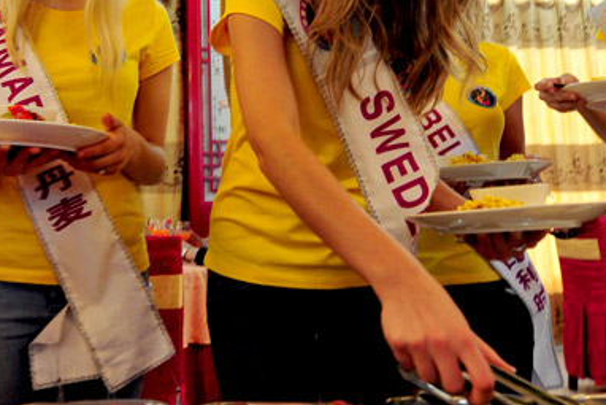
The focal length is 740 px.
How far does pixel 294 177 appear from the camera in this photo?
112 cm

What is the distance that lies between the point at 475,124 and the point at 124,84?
93 cm

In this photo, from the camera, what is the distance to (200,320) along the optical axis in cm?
333

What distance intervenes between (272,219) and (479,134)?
2.97ft

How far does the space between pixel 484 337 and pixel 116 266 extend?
2.71ft

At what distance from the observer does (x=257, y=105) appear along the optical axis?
47.9 inches

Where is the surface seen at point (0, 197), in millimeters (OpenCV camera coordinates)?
(-686, -10, 1584)

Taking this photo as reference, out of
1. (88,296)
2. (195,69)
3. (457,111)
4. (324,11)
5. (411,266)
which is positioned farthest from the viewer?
(195,69)

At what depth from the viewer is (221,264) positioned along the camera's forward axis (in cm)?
142

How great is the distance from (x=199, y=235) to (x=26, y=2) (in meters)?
3.60

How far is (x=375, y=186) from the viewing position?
147 centimetres

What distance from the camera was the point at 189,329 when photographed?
335cm

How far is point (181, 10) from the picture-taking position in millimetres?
5828

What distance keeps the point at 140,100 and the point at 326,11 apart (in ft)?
2.15

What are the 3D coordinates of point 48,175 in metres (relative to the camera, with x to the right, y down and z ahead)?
(-0.58, -0.06, 1.60)

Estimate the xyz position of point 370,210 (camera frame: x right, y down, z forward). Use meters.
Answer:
(0.12, 0.01, 1.46)

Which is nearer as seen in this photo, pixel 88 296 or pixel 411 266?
pixel 411 266

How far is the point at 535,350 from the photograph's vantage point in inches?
75.8

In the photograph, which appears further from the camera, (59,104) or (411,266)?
(59,104)

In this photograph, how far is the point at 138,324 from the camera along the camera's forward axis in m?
1.70

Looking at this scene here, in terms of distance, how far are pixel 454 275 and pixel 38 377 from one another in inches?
35.6

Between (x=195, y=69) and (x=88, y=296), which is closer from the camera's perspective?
(x=88, y=296)

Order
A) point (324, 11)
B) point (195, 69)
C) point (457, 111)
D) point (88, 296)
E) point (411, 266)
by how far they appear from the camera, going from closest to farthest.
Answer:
point (411, 266), point (324, 11), point (88, 296), point (457, 111), point (195, 69)
